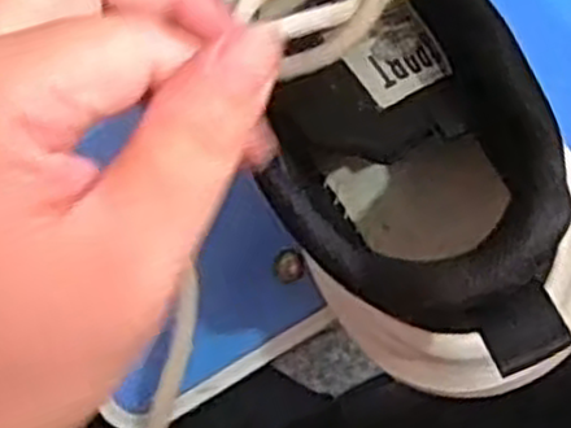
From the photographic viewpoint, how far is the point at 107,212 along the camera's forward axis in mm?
177

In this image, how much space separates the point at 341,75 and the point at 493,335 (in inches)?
3.40

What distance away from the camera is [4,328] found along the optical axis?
0.178 metres

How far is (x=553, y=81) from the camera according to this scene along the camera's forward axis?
337 mm

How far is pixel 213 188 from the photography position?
18.3 cm

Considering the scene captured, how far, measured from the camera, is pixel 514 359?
0.733 ft

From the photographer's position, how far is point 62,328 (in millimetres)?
178

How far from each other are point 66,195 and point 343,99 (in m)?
0.104

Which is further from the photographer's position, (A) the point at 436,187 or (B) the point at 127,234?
(A) the point at 436,187

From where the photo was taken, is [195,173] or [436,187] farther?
[436,187]

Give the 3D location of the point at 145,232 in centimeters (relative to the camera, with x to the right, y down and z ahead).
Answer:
(-2.5, 0.3, 17.7)

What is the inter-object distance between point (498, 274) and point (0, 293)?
0.106 metres

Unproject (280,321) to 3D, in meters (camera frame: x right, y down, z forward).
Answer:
(0.000, 0.038, 0.344)

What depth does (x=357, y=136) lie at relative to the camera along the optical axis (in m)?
0.263

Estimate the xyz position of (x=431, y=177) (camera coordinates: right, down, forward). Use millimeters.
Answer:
(48, -12, 304)

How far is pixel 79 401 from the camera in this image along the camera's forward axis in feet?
0.607

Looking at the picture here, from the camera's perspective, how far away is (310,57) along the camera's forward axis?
25.4cm

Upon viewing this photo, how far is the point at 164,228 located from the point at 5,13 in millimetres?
55

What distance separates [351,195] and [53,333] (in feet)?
0.485
